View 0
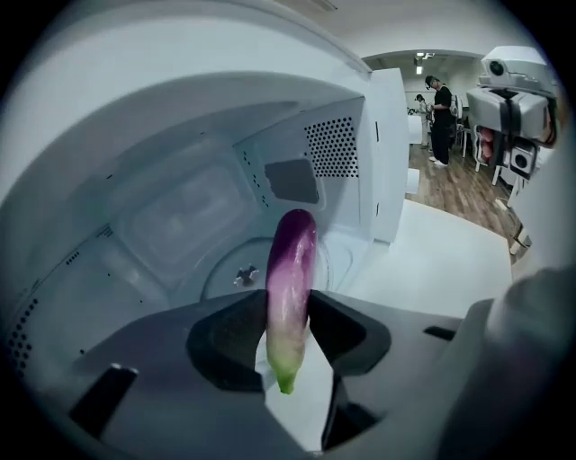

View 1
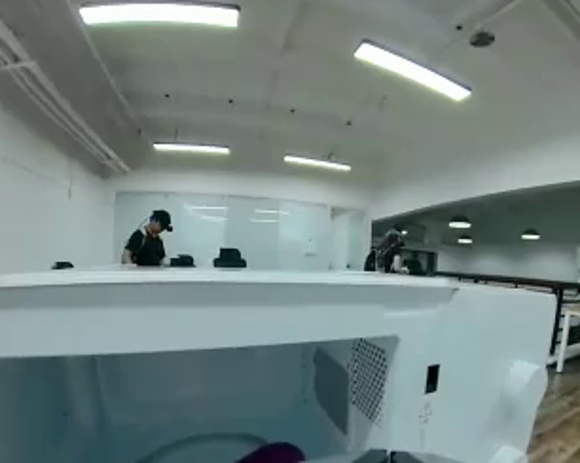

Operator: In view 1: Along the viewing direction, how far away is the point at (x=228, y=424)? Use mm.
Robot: It's 348 mm away.
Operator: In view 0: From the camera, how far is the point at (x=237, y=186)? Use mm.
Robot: It's 290 mm away.
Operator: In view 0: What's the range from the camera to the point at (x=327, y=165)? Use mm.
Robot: Estimated at 155 mm.
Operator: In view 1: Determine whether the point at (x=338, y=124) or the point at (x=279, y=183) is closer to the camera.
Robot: Should be the point at (x=338, y=124).
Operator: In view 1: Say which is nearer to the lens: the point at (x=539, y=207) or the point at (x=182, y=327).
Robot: The point at (x=182, y=327) sits closer.
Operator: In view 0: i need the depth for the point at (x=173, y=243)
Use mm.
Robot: The camera is 212 mm from the point at (x=173, y=243).
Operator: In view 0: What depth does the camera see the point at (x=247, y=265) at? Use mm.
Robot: Its depth is about 218 mm.
